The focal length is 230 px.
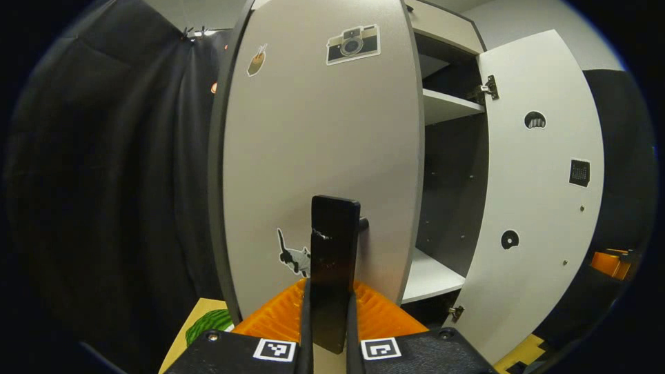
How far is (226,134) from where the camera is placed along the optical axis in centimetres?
25.3

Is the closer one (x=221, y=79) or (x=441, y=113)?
(x=221, y=79)

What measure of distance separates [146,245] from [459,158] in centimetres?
99.7

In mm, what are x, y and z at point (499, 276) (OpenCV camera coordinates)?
(328, 199, 307)

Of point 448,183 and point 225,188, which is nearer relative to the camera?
point 225,188

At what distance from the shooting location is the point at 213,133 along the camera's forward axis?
0.249 meters

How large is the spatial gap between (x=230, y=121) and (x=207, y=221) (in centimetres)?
68.1

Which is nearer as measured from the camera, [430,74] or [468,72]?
[468,72]

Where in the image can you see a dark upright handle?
(334, 264)

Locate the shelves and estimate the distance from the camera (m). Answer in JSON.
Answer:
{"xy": [448, 105], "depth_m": 0.377}

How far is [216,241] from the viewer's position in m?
0.270

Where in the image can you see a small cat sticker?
[292,256]

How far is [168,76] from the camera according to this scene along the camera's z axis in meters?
0.567

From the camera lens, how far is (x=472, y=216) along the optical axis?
42.3cm

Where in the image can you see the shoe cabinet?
[437,23]

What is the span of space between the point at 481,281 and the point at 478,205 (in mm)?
192

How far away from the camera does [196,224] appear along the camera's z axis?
0.755 meters

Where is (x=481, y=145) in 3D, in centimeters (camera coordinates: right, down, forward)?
(31.9, -9.8, 38.6)

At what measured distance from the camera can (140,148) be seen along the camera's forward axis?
1.667ft

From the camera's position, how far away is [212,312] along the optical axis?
0.506m

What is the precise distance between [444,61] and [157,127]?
3.067ft
